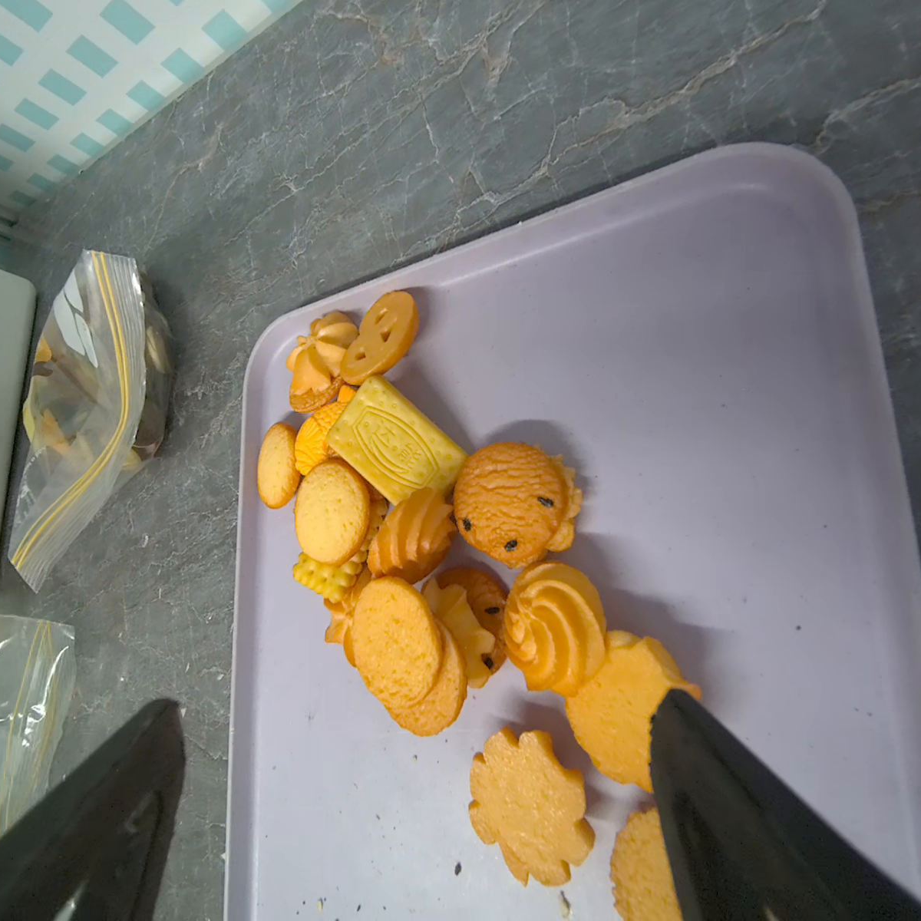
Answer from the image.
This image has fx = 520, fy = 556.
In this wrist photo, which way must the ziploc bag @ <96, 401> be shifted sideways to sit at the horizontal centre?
Right.

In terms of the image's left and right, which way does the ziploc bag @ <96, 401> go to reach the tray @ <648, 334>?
Right.

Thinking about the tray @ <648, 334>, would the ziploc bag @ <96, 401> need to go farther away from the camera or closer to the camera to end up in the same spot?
Closer.

